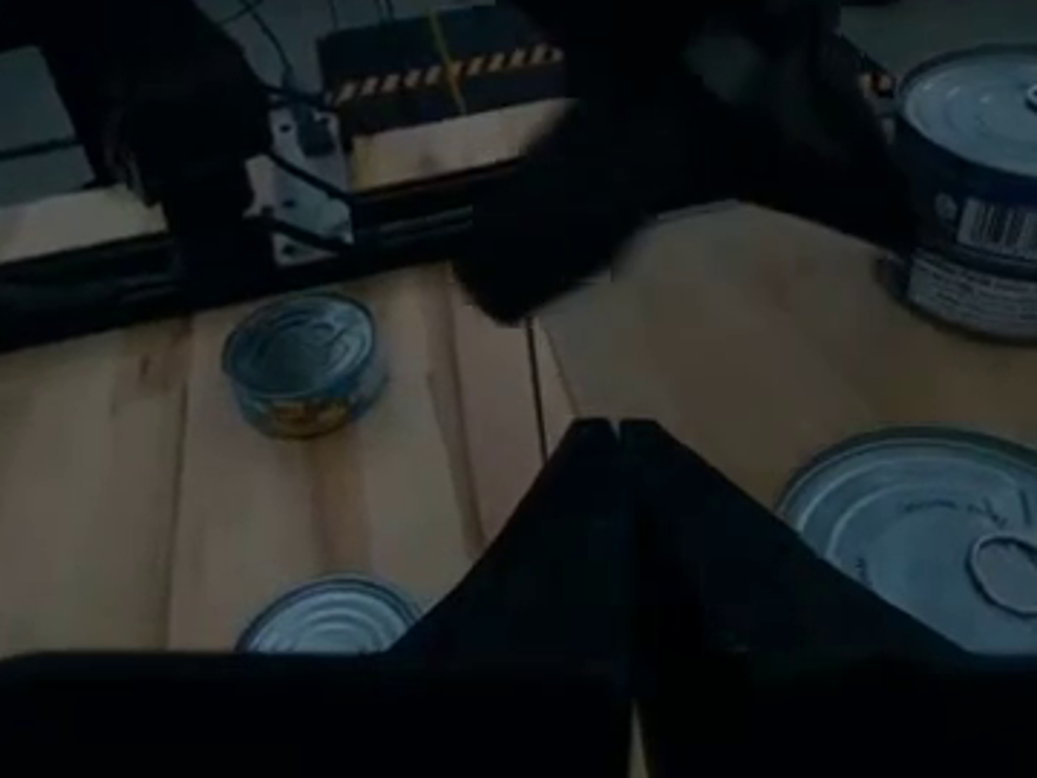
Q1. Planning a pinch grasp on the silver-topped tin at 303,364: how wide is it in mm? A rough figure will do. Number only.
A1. 79

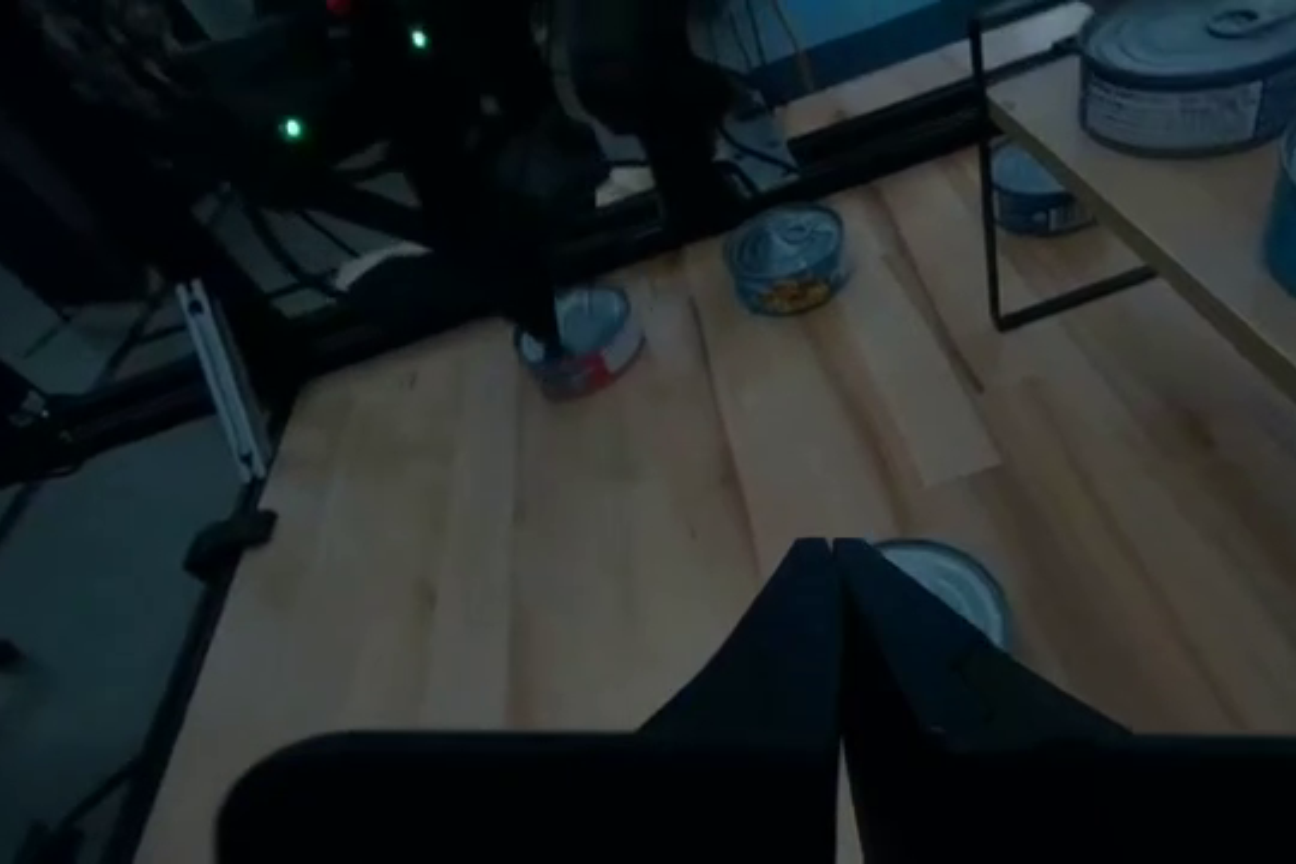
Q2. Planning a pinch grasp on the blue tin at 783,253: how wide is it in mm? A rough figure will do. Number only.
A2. 78

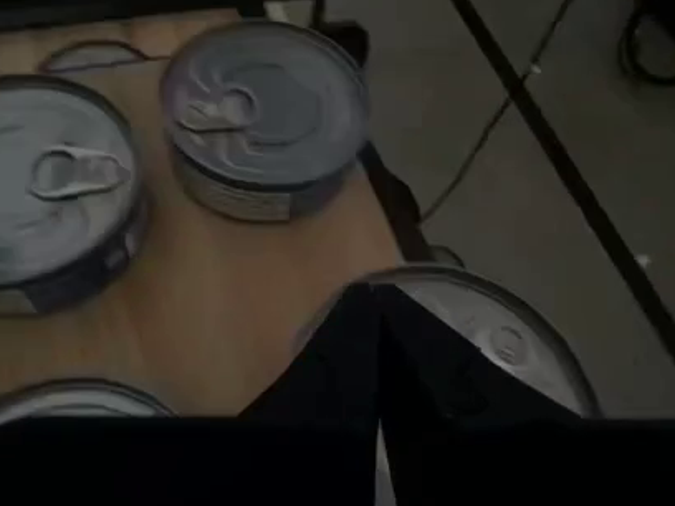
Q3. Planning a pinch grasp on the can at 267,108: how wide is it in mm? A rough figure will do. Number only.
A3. 77

